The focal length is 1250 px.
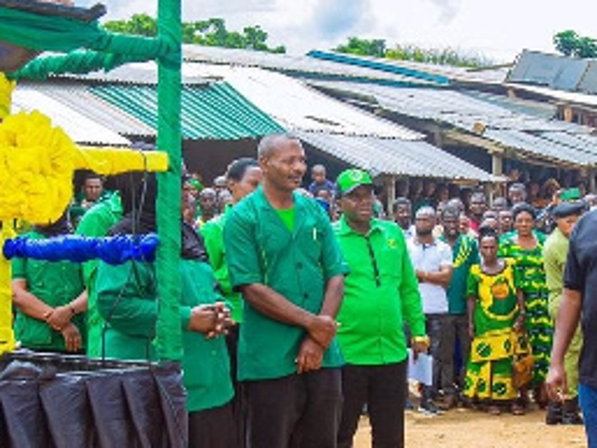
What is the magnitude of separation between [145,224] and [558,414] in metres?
6.80

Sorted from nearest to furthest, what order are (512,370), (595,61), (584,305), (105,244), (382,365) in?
(105,244)
(584,305)
(382,365)
(512,370)
(595,61)

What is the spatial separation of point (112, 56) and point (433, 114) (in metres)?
18.9

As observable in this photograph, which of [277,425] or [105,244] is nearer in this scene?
[105,244]

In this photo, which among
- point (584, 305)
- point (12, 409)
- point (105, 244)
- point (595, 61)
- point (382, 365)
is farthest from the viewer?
point (595, 61)

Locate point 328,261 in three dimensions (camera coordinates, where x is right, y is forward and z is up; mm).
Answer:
(148, 6094, -182)

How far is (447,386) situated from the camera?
12.3 meters

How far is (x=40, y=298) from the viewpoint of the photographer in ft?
22.2

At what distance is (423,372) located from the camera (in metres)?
9.70

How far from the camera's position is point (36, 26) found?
394cm

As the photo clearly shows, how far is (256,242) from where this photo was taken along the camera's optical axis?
586cm

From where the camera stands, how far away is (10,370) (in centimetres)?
408

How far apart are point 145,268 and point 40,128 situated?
153 cm

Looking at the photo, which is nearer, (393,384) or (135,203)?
(135,203)

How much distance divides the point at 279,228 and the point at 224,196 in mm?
5875

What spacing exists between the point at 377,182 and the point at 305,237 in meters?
13.9

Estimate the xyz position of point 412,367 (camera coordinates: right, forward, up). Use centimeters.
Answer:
(92, 1010, -117)

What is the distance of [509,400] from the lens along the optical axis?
463 inches

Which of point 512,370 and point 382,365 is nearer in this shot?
point 382,365

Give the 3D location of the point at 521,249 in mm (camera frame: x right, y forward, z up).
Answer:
(2103, 11729, -241)

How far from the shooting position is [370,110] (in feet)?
77.5

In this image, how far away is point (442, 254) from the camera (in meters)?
12.0

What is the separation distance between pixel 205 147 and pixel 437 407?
7.54 meters
